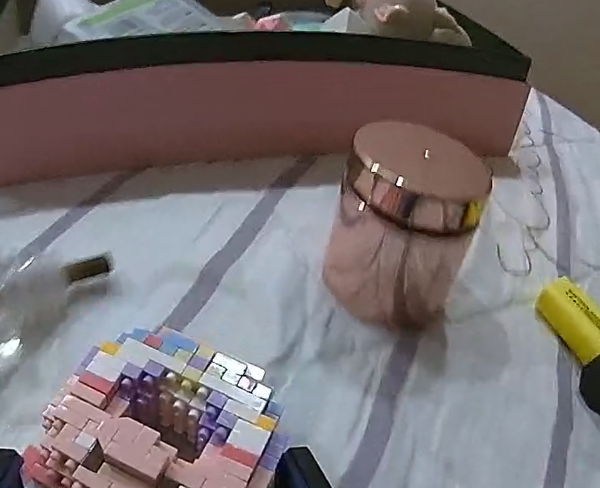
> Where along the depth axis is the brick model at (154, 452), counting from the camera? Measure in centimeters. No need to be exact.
9 cm, roughly.
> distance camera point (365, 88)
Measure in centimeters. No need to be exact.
Its depth is about 22 cm.
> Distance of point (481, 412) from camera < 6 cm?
no
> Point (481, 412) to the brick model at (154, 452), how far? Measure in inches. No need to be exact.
4 in or so.
